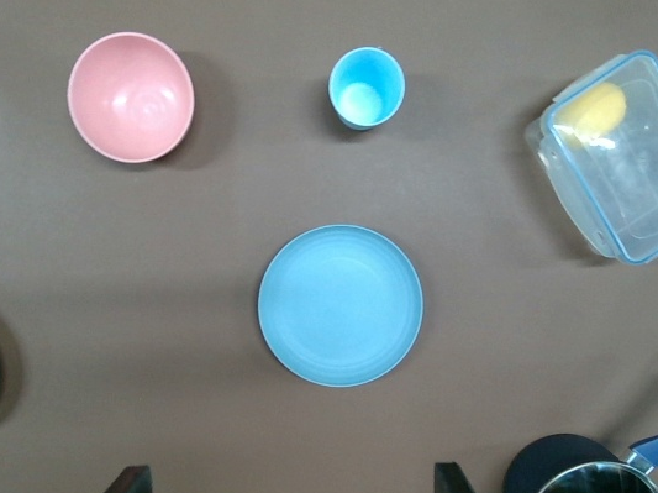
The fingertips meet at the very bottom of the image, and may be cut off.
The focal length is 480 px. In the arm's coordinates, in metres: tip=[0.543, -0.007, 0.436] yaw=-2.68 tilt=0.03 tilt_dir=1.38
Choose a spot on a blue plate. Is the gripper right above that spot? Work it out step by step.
Blue plate: at (341, 307)
Spot straight below the gripper: (321, 294)
Offset right in the image ≈ 0.025 m
Offset up in the image ≈ -0.016 m
Image right, in the arm's axes = (cos(yaw), sin(yaw)) = (cos(-2.68), sin(-2.68)) = (-0.895, -0.445)
Image up, in the arm's axes = (-sin(yaw), cos(yaw)) = (0.445, -0.895)
Move = offset right × image right + offset up × image up = 0.025 × (-0.895, -0.445) + (-0.016) × (0.445, -0.895) = (-0.029, 0.003) m
Target = tip + move = (0.543, -0.007) + (-0.029, 0.003) = (0.514, -0.004) m
Distance to move = √((-0.029)² + 0.003²) = 0.029 m
Lined up (within 0.02 m)? 0.029 ≥ 0.02, so no
